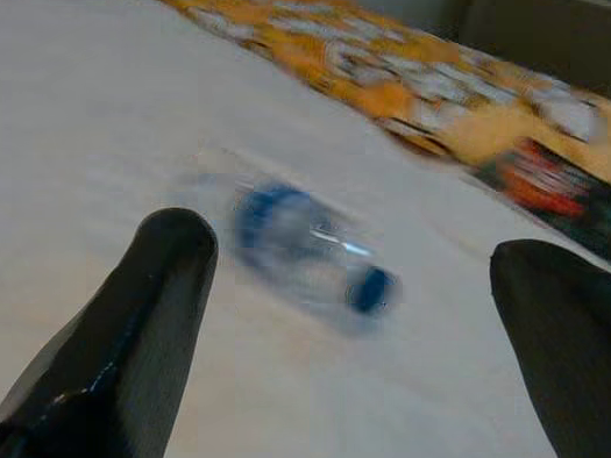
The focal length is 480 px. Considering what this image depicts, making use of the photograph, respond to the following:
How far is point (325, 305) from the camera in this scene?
1.036ft

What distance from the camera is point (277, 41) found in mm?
822

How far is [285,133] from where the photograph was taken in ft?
1.79

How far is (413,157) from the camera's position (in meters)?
0.57

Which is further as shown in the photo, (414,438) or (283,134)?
(283,134)

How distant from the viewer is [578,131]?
0.64 m

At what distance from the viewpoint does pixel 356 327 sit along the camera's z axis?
0.31 meters

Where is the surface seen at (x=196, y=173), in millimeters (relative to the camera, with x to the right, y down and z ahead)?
(-96, -49, 420)

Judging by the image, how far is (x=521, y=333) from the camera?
92 millimetres

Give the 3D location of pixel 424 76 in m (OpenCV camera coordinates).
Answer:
(0.220, -0.283, 0.865)

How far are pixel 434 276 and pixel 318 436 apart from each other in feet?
0.59

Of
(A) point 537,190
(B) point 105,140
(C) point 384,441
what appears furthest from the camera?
(A) point 537,190

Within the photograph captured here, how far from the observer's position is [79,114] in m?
0.47

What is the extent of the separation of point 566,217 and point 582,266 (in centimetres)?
47.7

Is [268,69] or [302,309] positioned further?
[268,69]

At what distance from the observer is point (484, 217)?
47.8 cm

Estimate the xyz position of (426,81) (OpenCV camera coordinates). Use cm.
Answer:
(21.6, -26.2, 83.2)

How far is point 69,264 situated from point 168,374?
0.823ft

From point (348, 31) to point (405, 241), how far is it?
766 millimetres

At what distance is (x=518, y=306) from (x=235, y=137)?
43.7 centimetres

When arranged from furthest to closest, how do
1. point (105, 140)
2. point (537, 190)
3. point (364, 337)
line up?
point (537, 190), point (105, 140), point (364, 337)

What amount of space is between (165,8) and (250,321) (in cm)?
79.2

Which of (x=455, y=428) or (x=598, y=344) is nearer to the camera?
(x=598, y=344)
